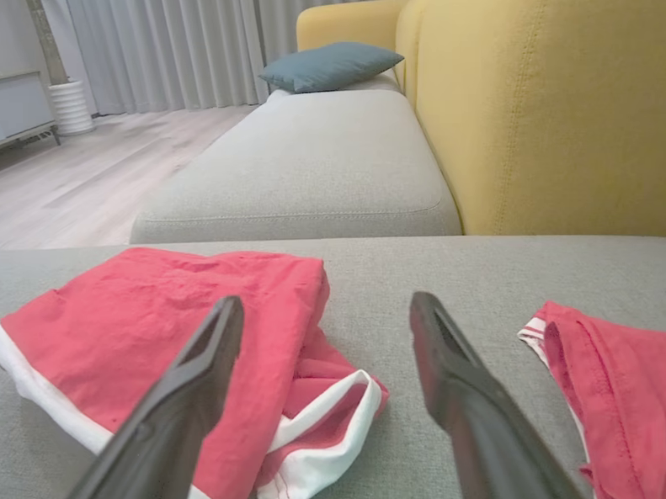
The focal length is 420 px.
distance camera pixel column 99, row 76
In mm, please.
3770 mm.
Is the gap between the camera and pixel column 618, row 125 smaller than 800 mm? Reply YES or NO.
YES
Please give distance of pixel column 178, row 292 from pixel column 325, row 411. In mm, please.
The distance is about 121 mm.
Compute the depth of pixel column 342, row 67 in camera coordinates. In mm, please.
It's about 1651 mm away.
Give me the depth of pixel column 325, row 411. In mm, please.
That's 213 mm.
